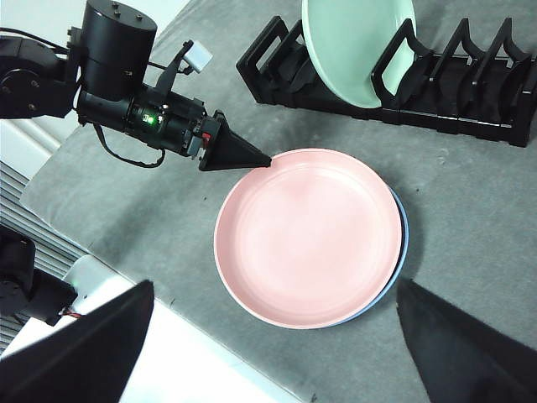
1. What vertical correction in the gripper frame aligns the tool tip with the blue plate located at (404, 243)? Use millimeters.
108 millimeters down
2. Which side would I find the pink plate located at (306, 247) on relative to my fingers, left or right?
right
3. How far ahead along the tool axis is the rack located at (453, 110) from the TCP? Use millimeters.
~340 millimeters
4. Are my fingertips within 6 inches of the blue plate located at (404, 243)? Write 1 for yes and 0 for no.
0
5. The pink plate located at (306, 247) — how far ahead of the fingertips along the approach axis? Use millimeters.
~283 millimeters
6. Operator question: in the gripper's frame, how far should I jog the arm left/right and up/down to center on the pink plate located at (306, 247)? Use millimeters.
36 millimeters to the right and 137 millimeters down
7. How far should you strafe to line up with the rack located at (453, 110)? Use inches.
8.1 inches to the right
